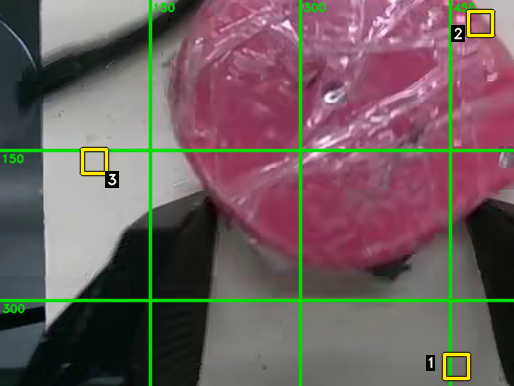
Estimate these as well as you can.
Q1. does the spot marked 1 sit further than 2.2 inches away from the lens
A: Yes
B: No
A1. A

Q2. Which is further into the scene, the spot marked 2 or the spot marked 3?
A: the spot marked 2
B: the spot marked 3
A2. B

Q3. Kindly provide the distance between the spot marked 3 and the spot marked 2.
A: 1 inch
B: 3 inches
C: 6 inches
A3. B

